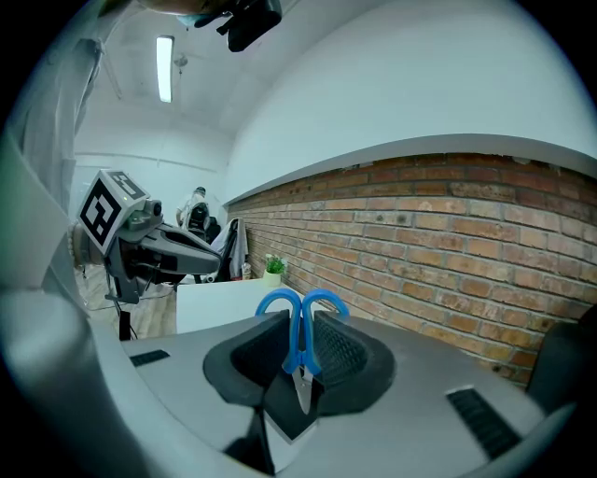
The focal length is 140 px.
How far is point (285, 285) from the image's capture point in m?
0.89

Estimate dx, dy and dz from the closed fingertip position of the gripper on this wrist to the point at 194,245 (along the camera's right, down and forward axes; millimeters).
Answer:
(-152, -43, 72)

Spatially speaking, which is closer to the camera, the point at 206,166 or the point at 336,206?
the point at 336,206

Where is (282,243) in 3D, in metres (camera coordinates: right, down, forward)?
(-0.150, 0.036, 1.055)

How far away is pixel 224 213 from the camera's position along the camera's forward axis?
285.1 centimetres

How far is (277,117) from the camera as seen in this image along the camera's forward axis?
1056 mm

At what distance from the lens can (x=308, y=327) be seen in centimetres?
10.3

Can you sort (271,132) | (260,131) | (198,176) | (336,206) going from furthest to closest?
(198,176) > (260,131) > (271,132) > (336,206)

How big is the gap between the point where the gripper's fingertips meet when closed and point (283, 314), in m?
0.01

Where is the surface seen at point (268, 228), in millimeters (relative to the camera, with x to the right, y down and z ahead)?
(-308, -93, 1257)

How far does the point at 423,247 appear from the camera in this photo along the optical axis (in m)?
0.39

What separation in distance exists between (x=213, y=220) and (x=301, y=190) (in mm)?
2528

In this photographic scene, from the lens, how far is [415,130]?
297mm

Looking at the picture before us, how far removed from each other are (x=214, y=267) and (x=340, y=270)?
1.898ft

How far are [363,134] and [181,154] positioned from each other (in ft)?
11.82

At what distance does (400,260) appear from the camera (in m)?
0.45

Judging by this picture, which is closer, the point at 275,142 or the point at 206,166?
the point at 275,142

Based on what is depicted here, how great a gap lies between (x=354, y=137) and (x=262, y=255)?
115.4 cm

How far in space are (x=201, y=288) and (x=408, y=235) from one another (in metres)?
0.97

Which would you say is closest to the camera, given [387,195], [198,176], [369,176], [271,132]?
[387,195]

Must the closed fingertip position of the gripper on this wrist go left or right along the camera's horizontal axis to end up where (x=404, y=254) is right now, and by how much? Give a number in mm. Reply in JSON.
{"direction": "right", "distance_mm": 379}

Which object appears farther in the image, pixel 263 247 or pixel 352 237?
pixel 263 247

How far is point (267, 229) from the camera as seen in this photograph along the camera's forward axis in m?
1.27

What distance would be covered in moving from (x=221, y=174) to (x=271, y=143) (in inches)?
93.69

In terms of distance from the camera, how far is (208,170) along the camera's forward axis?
101.68 inches

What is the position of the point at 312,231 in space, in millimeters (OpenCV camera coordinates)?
(64, -43, 817)

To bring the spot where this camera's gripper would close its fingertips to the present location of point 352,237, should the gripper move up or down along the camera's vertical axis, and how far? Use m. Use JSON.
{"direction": "up", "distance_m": 0.057}
